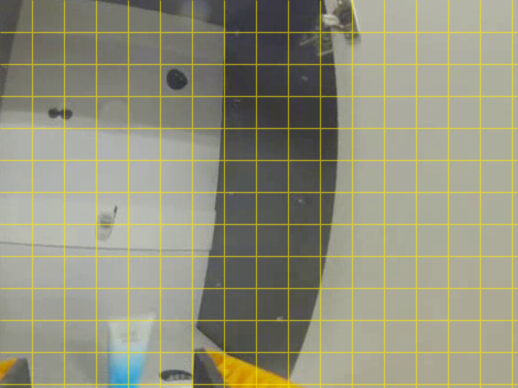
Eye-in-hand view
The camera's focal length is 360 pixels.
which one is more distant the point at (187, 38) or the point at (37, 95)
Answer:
The point at (187, 38), by depth.
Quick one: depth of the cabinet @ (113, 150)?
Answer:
Approximately 0.527 m.
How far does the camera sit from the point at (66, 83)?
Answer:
It's roughly 0.471 m from the lens.
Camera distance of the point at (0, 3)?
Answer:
Roughly 0.252 m.
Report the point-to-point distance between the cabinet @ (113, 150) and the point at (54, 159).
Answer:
Straight line: 0.098 m.
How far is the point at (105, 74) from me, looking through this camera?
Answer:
The camera is 0.511 m from the point at (105, 74).
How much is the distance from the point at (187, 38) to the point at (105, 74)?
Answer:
Roughly 0.184 m in a straight line.
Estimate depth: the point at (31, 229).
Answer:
Estimated at 0.451 m.
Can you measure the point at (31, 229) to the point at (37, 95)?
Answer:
Around 0.244 m.
